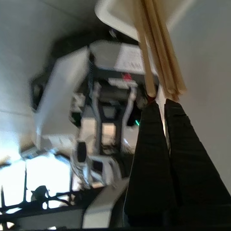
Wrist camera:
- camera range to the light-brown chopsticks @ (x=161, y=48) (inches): 7.9
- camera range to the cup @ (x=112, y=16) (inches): 8.0
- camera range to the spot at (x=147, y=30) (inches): 8.3
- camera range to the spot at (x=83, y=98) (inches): 32.2
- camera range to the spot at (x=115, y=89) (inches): 31.8
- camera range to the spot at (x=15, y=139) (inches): 50.6
